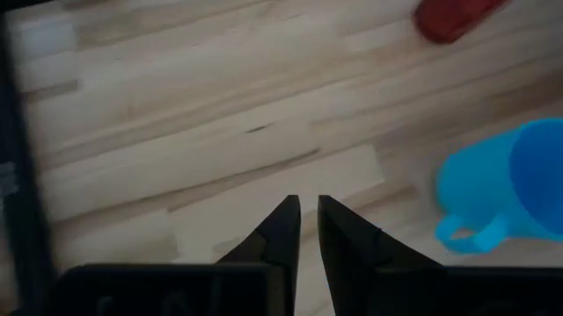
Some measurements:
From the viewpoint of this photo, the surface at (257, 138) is 28.3 cm away.
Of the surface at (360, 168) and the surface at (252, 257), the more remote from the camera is the surface at (360, 168).
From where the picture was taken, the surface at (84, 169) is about 26.3 cm away.
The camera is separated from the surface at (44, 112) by 27.0 cm.
